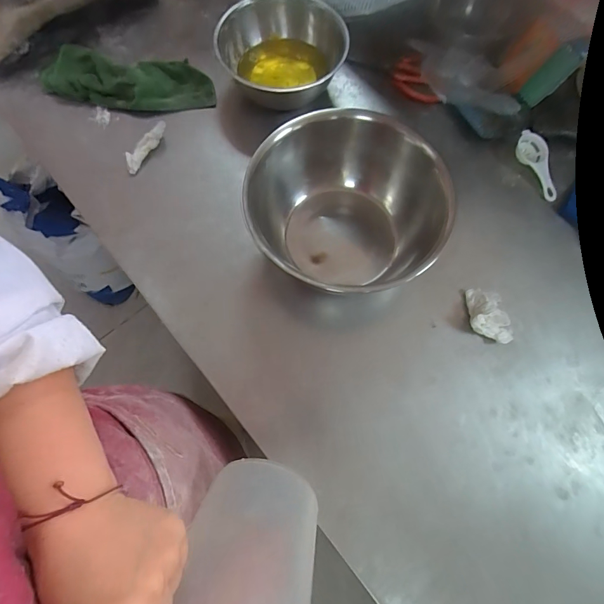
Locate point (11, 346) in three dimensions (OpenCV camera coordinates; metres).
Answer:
(-0.183, 0.028, 0.235)

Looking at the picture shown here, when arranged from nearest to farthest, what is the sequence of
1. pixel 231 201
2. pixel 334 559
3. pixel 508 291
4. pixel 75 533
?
pixel 75 533
pixel 508 291
pixel 231 201
pixel 334 559

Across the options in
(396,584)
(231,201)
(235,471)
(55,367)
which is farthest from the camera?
(231,201)

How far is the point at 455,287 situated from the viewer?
1.643ft

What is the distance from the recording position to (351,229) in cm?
54.5

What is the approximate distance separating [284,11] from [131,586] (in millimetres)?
693

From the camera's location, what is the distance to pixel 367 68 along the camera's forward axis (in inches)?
22.88

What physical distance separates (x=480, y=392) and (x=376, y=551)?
0.734 feet

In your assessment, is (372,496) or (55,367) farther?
(372,496)

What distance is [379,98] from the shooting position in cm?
59.2

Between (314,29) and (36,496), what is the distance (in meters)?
0.634

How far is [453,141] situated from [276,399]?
45.4 centimetres

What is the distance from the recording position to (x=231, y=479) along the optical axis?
1.186 feet

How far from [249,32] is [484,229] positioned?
1.505ft

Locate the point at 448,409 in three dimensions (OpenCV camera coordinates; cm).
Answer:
(18.2, 13.4, 46.5)

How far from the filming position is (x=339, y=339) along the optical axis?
52.1 centimetres

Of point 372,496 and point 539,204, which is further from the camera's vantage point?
point 539,204

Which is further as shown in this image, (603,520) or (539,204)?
(539,204)

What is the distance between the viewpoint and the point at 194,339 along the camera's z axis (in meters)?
0.510

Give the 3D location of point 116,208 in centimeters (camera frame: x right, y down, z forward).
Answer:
(-27.4, -13.8, 55.1)

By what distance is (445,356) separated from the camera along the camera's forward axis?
484mm

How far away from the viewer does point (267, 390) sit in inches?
19.37

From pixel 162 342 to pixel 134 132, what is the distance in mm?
789
